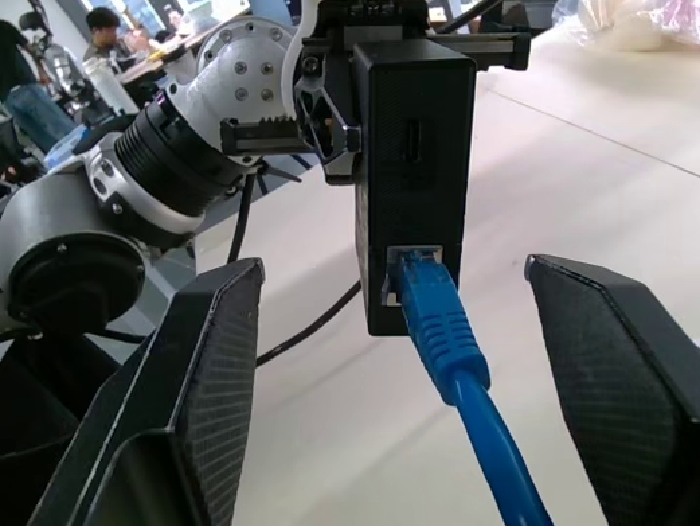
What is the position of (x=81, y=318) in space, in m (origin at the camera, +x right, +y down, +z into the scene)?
(-0.140, 0.029, 0.276)

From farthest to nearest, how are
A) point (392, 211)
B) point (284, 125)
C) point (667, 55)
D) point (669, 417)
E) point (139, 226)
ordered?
point (667, 55), point (139, 226), point (284, 125), point (392, 211), point (669, 417)

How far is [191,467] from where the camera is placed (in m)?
0.061

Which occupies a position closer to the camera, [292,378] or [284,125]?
[284,125]

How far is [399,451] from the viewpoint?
0.849 ft

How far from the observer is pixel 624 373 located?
0.226ft

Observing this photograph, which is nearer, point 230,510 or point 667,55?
point 230,510

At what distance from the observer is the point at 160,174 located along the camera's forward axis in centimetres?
25.9

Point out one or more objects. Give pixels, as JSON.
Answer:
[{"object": "blue Ethernet cable", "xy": [448, 328]}]

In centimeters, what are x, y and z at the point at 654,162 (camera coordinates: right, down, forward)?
(21.1, -7.0, 36.0)

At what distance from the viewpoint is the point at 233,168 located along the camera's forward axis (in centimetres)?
27.1

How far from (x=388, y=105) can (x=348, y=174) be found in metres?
0.037

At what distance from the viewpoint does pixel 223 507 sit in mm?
71

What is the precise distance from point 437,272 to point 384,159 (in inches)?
1.10

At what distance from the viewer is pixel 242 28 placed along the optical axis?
0.784 ft

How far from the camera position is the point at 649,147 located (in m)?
0.374

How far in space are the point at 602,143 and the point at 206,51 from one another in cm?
31.0

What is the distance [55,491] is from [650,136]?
428mm
